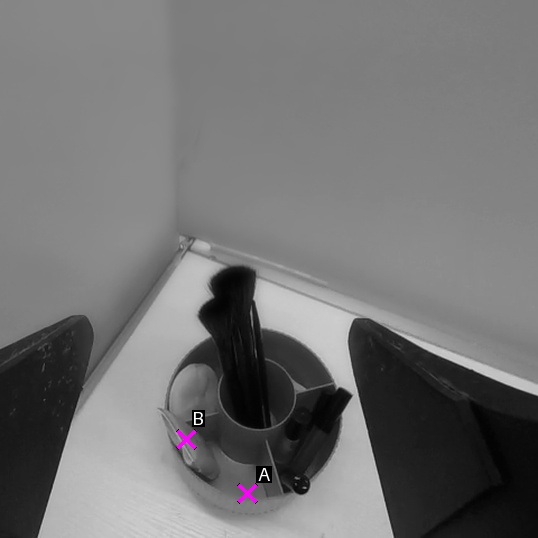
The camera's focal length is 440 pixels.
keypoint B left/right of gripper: left
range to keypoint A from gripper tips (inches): 11
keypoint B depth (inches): 13
